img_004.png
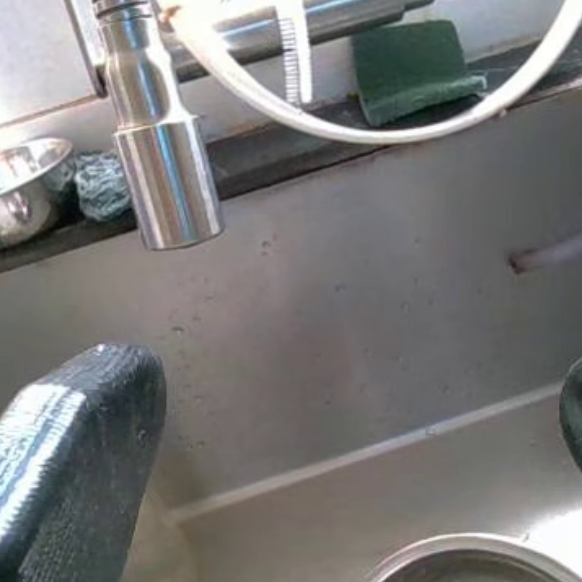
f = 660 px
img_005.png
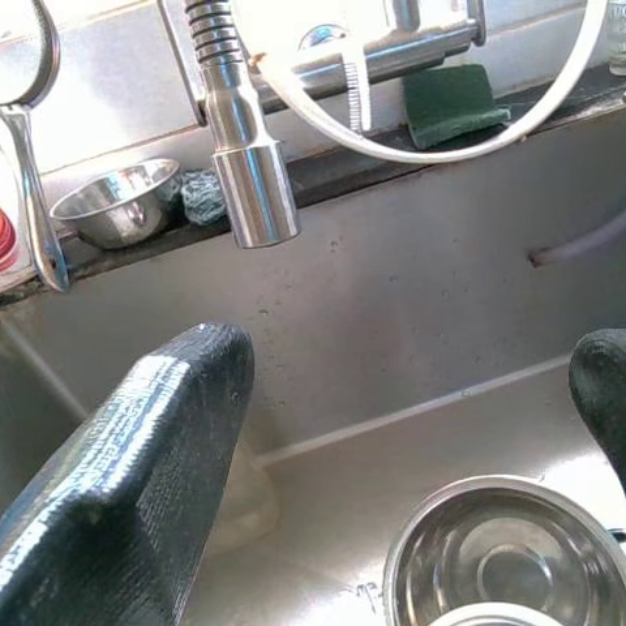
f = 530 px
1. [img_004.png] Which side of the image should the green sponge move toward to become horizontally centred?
left
